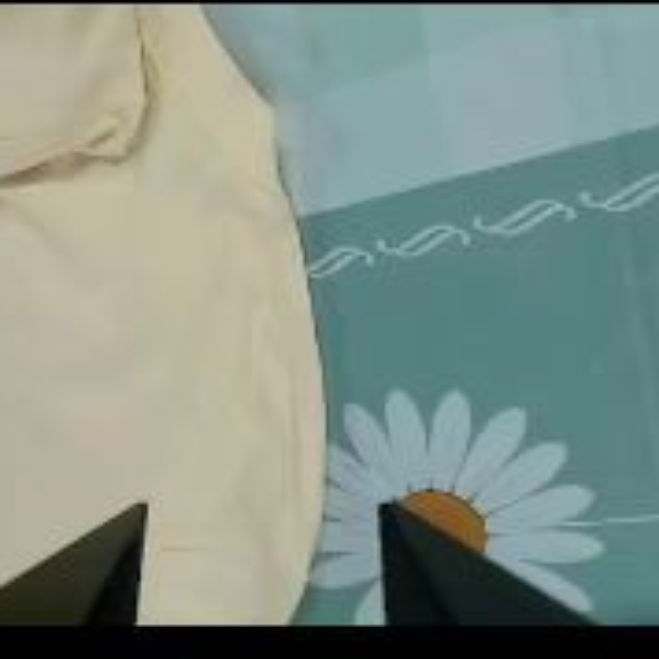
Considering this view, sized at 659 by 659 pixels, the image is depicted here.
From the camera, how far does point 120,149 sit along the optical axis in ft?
1.099

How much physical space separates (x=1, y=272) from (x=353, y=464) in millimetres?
175

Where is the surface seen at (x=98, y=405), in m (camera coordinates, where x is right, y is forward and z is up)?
(-0.104, 0.374, -0.034)

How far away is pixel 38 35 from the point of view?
32.6 cm

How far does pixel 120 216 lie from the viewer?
0.344 metres

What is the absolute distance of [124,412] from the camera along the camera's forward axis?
14.66 inches

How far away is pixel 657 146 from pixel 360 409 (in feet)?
0.466

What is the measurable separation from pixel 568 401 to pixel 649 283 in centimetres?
5.1

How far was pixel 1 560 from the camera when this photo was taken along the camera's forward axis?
16.37 inches

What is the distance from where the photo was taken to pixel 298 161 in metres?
0.321

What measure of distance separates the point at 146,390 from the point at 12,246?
0.279 feet

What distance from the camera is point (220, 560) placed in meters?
0.380

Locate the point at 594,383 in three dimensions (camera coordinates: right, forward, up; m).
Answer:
(0.097, 0.320, -0.020)

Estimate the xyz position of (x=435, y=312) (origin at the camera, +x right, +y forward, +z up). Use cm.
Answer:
(4.0, 32.7, 0.6)

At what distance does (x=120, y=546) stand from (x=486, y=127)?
203 millimetres

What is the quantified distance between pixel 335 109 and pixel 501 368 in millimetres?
115

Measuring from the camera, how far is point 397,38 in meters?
0.300

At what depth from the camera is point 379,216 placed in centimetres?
32.1
